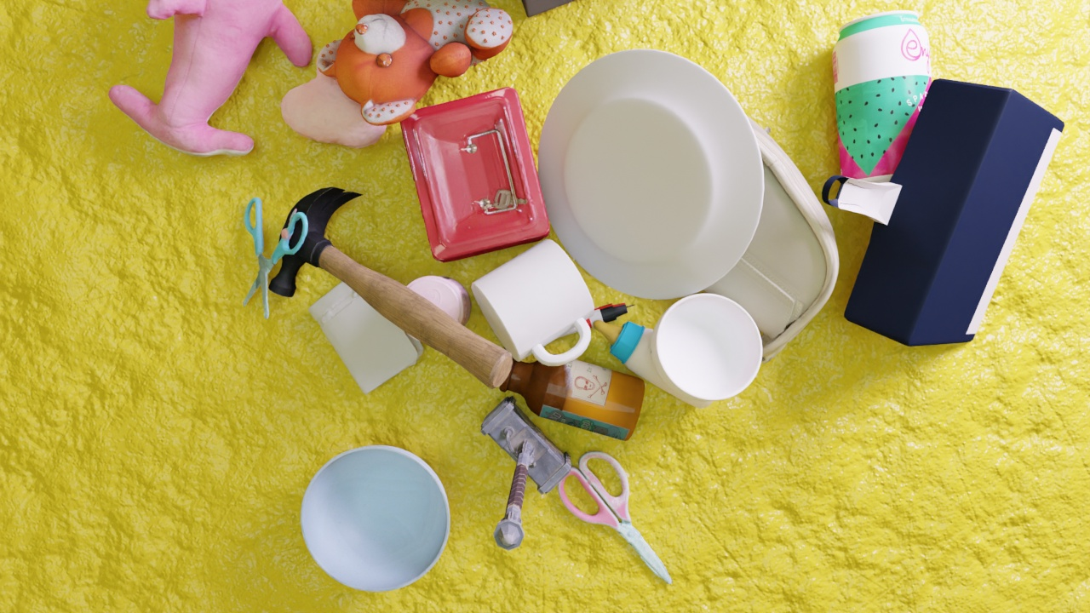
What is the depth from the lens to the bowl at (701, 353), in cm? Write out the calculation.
Opposite edges: (653, 347), (762, 347)
Actual size across the line of sight ≈ 10.7 cm
Size in the image = 762 - 653 = 109 px
Focal length ≈ 780 px
Distance = focal length × actual size / size in the image = 780 × 10.7 / 109 = 76.6 cm
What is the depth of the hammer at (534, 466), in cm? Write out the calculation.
Opposite edges: (502, 399), (520, 544)
Actual size across the line of sight ≈ 12.9 cm
Size in the image = √((520 - 502)² + (544 - 399)²) = 146 px
Distance = focal length × actual size / size in the image = 780 × 12.9 / 146 = 68.9 cm
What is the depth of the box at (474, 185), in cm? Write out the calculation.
Opposite edges: (456, 100), (493, 250)
Actual size across the line of sight ≈ 15.8 cm
Size in the image = √((493 - 456)² + (250 - 100)²) = 154 px
Distance = focal length × actual size / size in the image = 780 × 15.8 / 154 = 80.0 cm
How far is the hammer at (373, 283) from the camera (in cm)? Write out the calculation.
Opposite edges: (280, 258), (512, 358)
Actual size across the line of sight ≈ 24.3 cm
Size in the image = √((512 - 280)² + (358 - 258)²) = 253 px
Distance = focal length × actual size / size in the image = 780 × 24.3 / 253 = 74.9 cm
